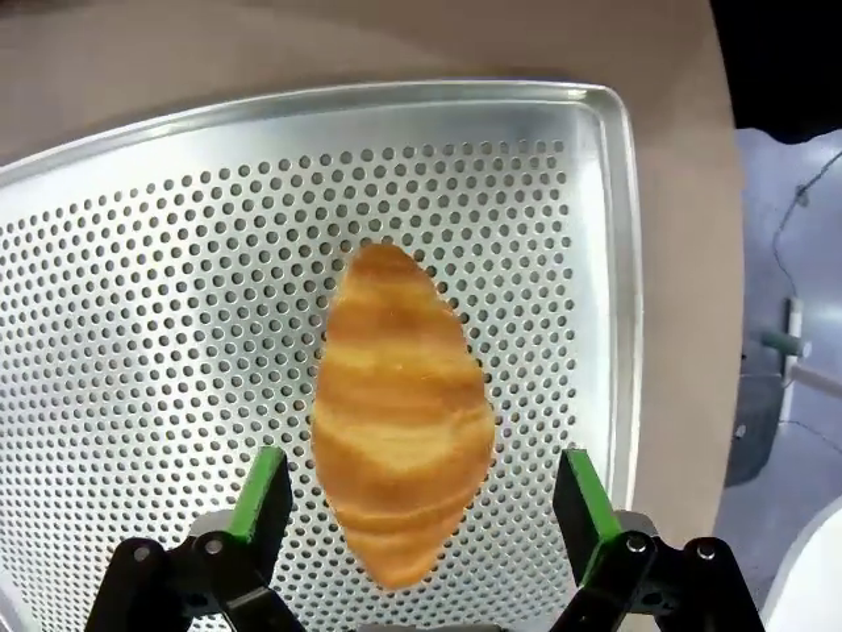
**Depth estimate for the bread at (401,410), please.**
around 15.3 cm

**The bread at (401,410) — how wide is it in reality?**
around 6.6 cm

